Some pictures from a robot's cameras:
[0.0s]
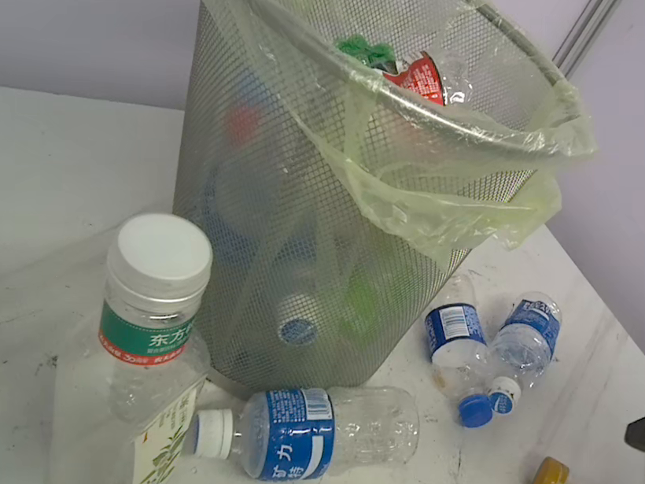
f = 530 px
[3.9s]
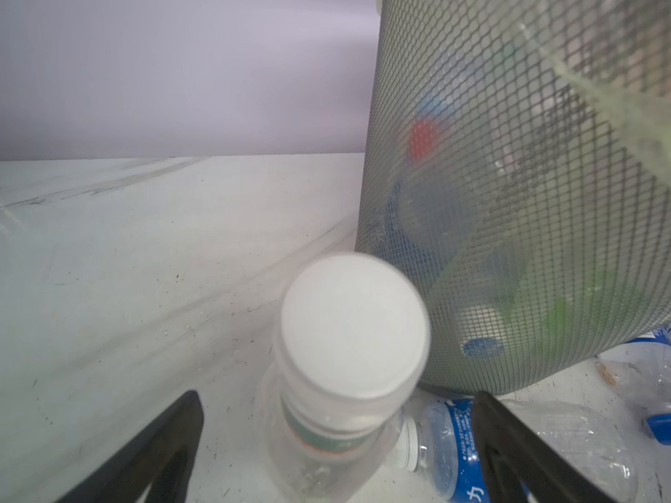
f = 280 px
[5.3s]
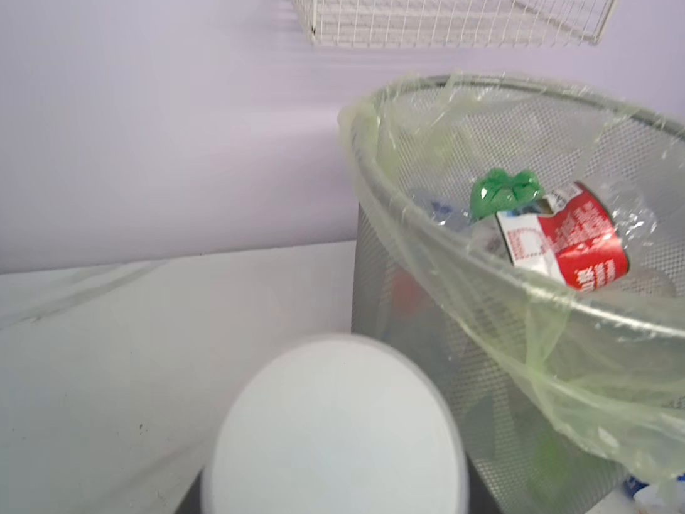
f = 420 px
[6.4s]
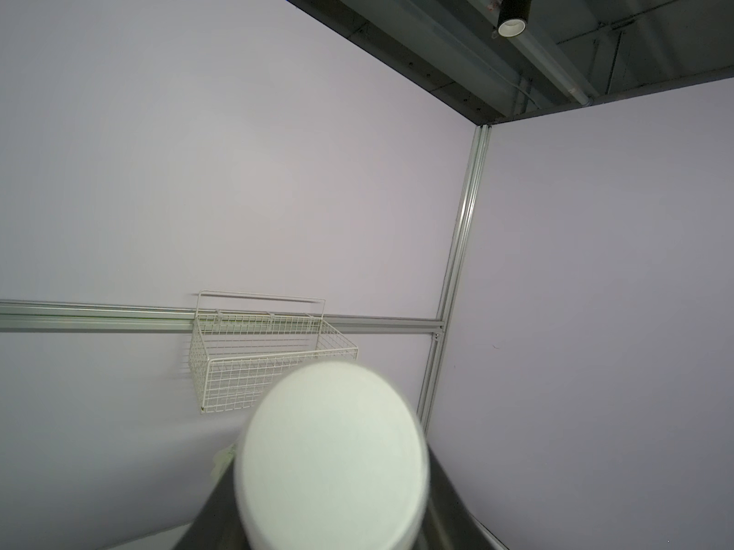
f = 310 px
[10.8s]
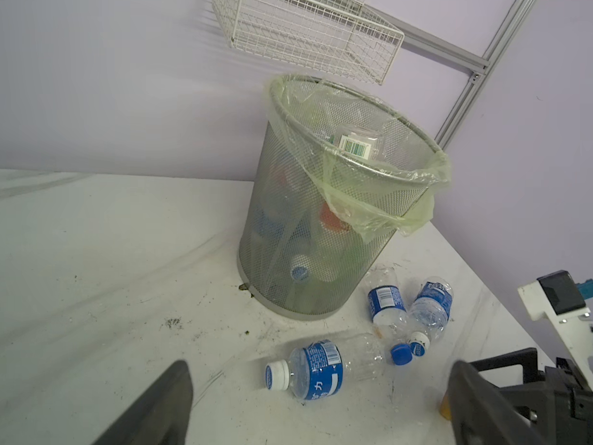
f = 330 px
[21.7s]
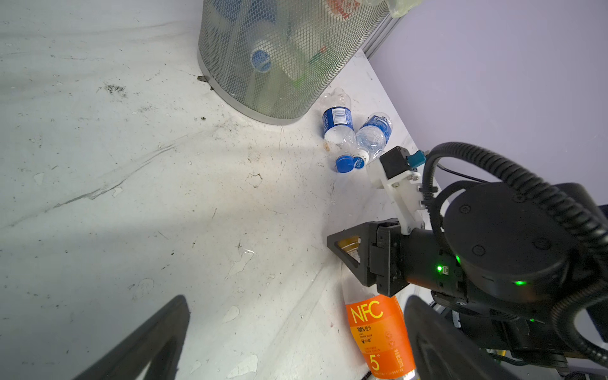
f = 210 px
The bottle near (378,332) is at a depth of twenty-four centimetres.
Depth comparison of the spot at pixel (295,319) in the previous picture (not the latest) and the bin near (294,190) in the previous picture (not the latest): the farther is the spot at pixel (295,319) in the previous picture (not the latest).
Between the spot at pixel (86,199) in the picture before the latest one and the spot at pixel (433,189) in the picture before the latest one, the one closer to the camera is the spot at pixel (433,189) in the picture before the latest one.
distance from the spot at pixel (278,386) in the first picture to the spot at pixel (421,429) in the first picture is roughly fifteen centimetres
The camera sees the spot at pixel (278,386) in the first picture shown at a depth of forty-two centimetres.
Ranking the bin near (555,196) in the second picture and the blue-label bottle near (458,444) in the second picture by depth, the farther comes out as the blue-label bottle.
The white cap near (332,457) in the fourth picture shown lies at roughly six centimetres from the camera.
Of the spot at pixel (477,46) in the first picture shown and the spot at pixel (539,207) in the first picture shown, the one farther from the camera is the spot at pixel (477,46) in the first picture shown.
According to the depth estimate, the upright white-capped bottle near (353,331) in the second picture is seven centimetres from the camera.
